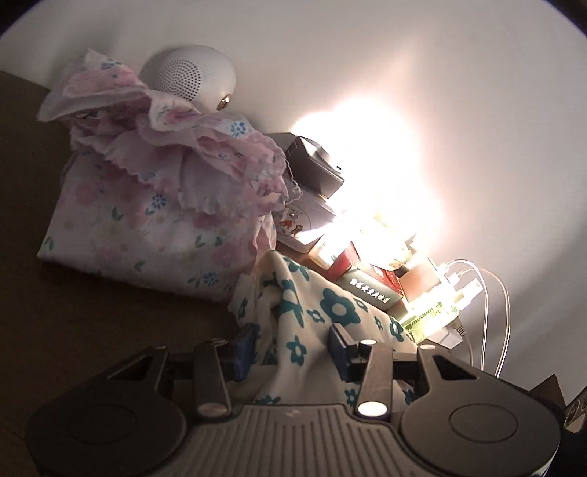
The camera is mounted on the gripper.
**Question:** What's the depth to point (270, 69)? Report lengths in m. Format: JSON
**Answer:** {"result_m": 0.265}

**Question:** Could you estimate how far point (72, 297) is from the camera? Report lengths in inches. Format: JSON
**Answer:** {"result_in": 4.6}

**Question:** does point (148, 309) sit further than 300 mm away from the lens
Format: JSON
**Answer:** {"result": false}

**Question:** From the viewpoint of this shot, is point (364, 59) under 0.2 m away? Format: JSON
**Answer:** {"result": false}

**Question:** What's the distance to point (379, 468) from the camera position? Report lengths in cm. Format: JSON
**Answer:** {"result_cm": 4.1}

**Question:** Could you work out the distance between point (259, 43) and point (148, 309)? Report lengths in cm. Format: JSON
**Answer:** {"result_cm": 30.5}

